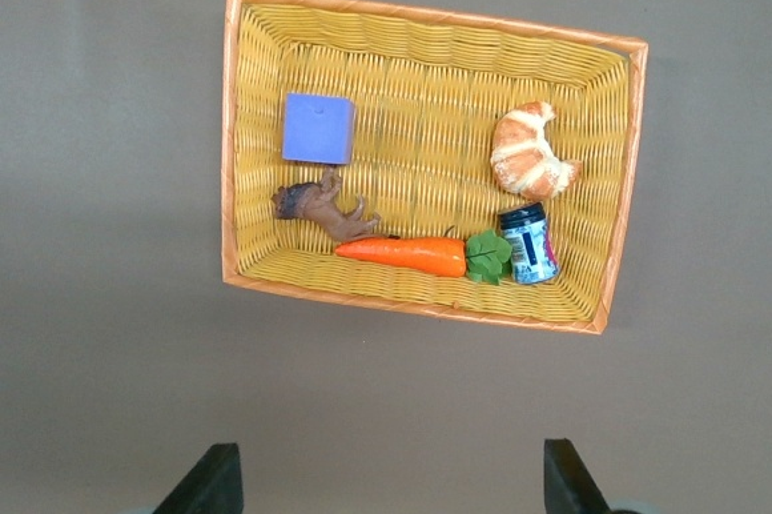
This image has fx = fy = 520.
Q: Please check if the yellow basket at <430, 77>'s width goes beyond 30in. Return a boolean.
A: False
